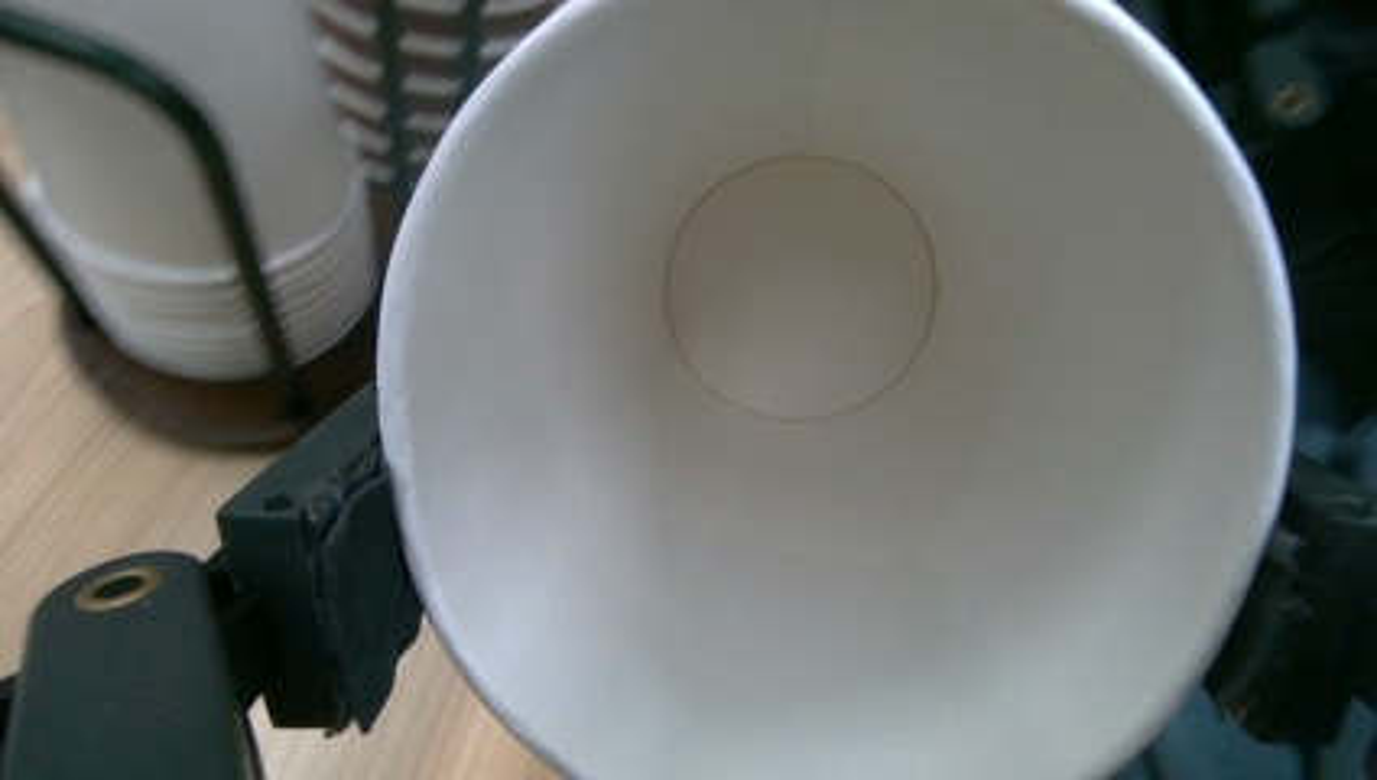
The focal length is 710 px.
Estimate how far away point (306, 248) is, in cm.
18.4
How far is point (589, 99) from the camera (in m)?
0.08
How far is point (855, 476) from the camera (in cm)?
12.2
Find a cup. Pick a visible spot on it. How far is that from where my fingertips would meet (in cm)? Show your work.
Where the fingertips would meet: at (751, 402), depth ≈ 11.2 cm
Cup: at (813, 404), depth ≈ 14.3 cm
Forward = object depth - fingertip depth = 14.3 - 11.2 = 3.1 cm
Right of the fingertips ≈ 1.5 cm
Down from the fingertips ≈ 0.1 cm
Total distance = sqrt(forward^2 + right^2 + down^2) = sqrt(3.1^2 + 1.5^2 + 0.1^2) = 3.4 cm
